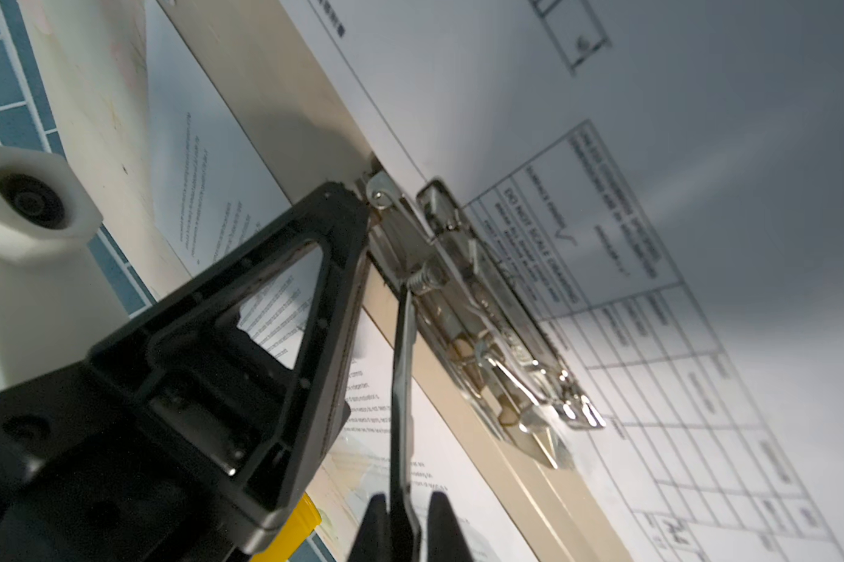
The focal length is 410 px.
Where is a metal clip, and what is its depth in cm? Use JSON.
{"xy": [514, 380], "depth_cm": 11.6}
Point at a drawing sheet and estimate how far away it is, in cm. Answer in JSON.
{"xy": [681, 86], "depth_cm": 6.0}
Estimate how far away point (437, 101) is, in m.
0.089
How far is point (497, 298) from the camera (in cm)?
10.5
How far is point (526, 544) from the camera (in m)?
0.158
